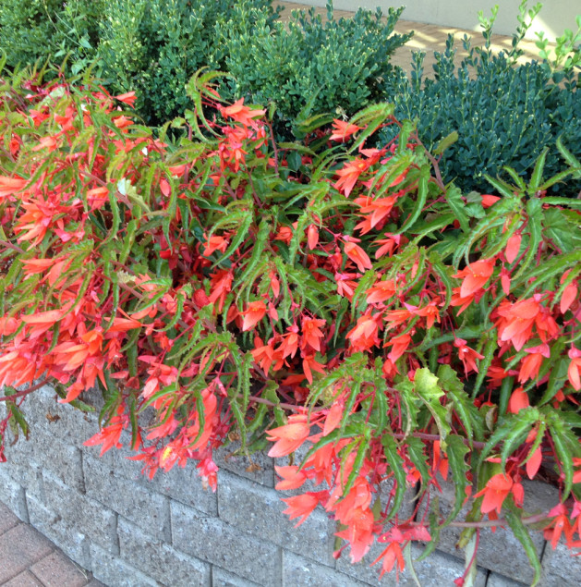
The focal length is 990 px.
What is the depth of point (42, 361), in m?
1.76
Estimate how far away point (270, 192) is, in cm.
196.8
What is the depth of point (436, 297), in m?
1.61
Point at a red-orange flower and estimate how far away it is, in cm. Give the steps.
Pixel: (288, 435)
Endpoints: (268, 455), (306, 419)
Size in the image = √((306 - 268)² + (455 - 419)²) = 52 px
True size ≈ 8.1 cm
Distance = focal length × true size / size in the image = 990 × 8.1 / 52 = 154.2 cm
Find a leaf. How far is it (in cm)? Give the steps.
Pixel: (457, 472)
Endpoints: (454, 519), (457, 435)
Size in the image = √((457 - 454)² + (519 - 435)²) = 84 px
True size ≈ 12.7 cm
Distance = focal length × true size / size in the image = 990 × 12.7 / 84 = 149.7 cm
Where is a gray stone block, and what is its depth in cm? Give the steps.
Pixel: (272, 519)
Endpoints: (218, 489), (332, 550)
Size in the image = √((332 - 218)² + (550 - 489)²) = 129 px
True size ≈ 24.9 cm
Distance = focal length × true size / size in the image = 990 × 24.9 / 129 = 191.1 cm
